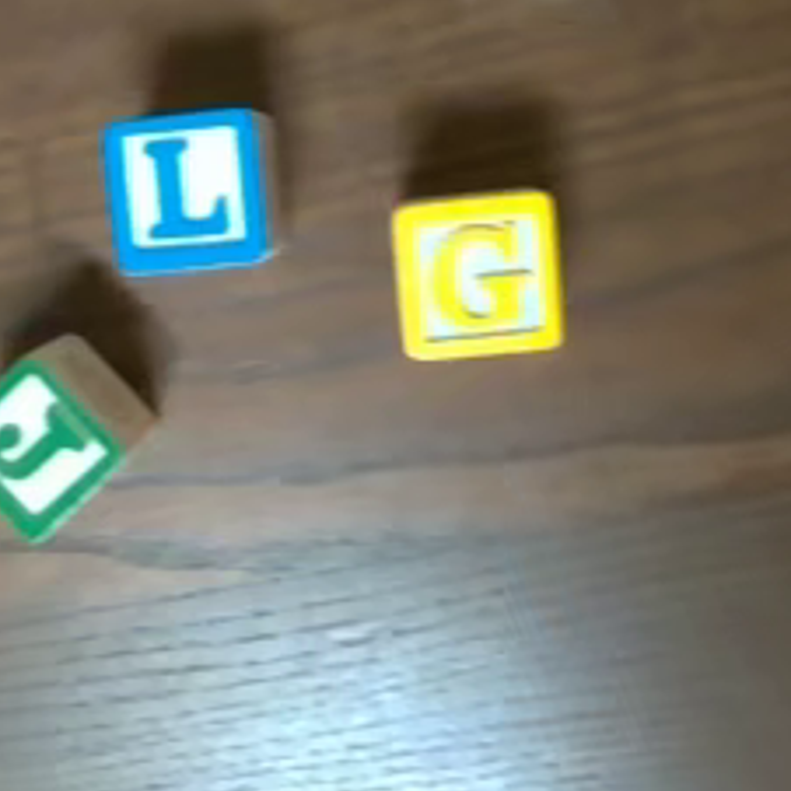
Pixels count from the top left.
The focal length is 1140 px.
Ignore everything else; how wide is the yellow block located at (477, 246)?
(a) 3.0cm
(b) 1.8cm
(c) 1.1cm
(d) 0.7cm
a
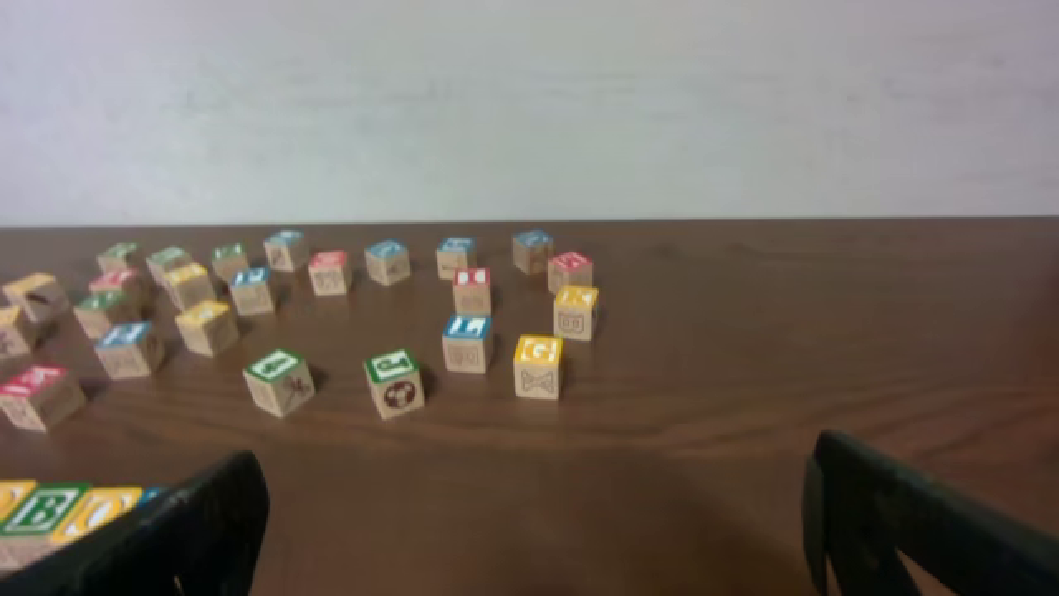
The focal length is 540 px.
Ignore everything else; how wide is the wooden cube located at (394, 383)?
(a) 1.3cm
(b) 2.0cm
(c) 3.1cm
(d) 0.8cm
c
